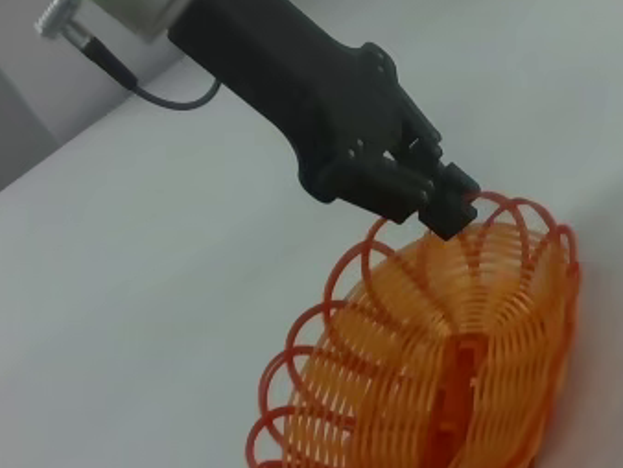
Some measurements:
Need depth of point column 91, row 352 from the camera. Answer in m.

0.701 metres

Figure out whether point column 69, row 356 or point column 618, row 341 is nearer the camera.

Point column 618, row 341

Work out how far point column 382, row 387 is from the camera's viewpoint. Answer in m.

0.518 metres

